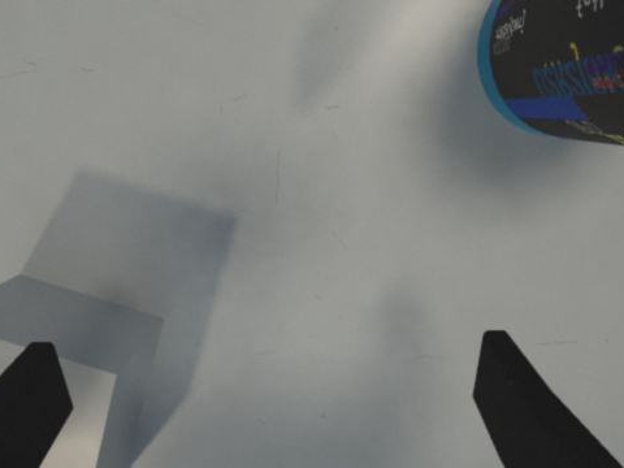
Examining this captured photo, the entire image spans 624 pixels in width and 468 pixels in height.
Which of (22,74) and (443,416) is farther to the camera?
(443,416)

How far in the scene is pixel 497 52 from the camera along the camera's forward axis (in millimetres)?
145

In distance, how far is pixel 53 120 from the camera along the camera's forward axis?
18.2cm

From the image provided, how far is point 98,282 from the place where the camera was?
0.648 ft

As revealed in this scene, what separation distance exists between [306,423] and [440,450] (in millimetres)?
59

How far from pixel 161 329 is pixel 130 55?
4.25 inches

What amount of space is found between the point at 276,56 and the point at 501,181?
94mm

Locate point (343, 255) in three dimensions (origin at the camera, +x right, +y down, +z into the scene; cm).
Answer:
(1.3, 0.8, 18.8)

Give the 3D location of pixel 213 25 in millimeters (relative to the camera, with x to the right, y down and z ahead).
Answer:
(-35, -74, 170)

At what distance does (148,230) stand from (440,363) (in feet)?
0.426

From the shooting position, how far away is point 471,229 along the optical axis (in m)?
0.183

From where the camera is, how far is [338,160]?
7.05 inches

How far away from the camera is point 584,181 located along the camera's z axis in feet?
0.576

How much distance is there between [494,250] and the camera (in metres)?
0.184

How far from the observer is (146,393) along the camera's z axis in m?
0.209

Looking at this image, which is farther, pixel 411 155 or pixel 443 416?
pixel 443 416
